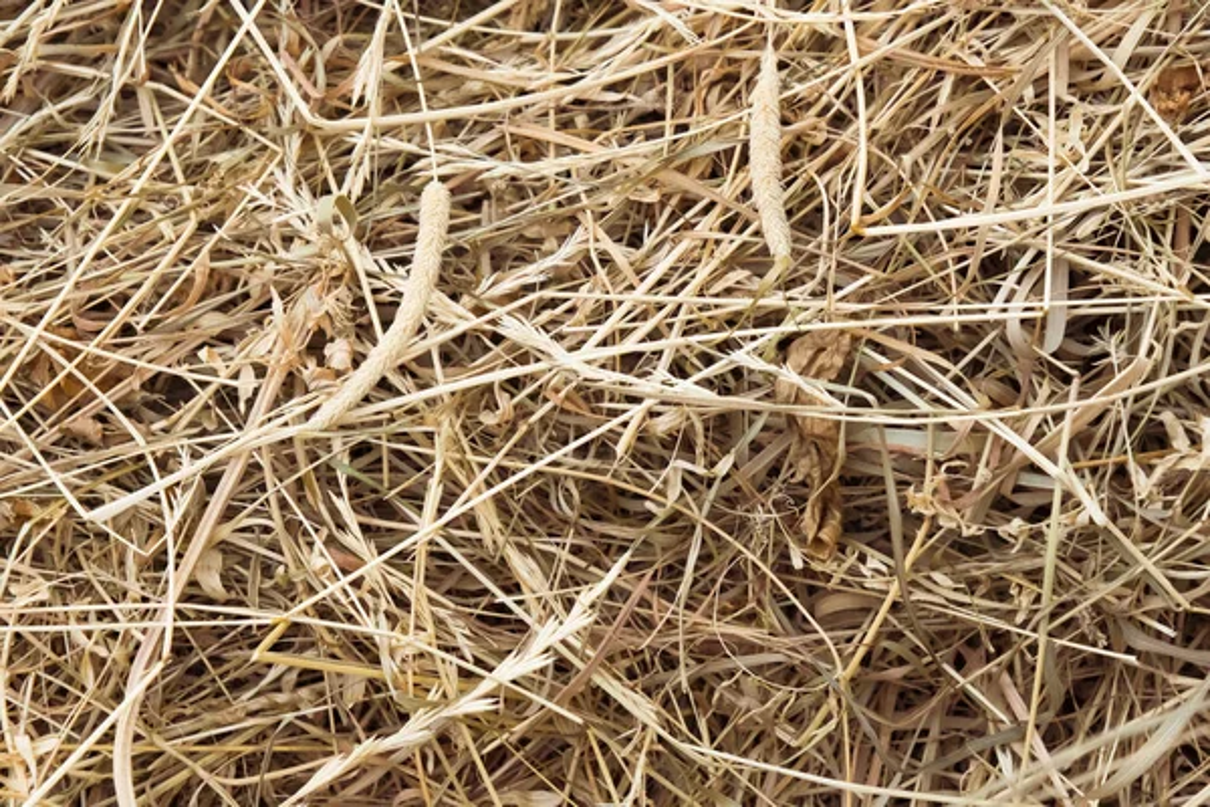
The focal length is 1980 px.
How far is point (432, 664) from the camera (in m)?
0.57
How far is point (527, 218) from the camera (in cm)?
59.8
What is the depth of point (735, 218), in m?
0.59
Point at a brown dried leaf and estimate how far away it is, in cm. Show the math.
Pixel: (817, 438)
Opposite edges: (813, 333), (821, 559)
Apparent size = √((821 - 813)² + (559 - 333)²) = 226 px
Physical size ≈ 6.5 cm
Depth = focal length × physical size / apparent size = 1980 × 6.5 / 226 = 56.9 cm
